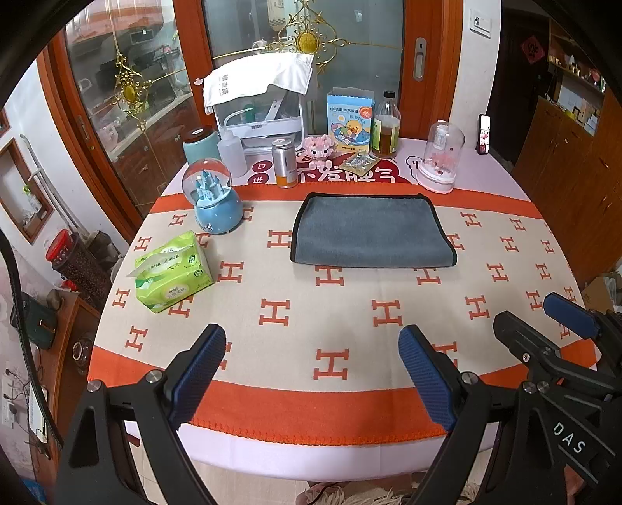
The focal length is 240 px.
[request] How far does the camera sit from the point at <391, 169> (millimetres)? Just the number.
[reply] 581
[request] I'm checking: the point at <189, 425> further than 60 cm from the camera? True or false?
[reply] False.
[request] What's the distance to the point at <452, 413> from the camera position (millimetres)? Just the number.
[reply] 58
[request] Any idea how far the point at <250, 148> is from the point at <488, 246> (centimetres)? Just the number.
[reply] 69.4
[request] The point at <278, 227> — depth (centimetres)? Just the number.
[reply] 46.8
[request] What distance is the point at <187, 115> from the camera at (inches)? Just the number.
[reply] 30.7
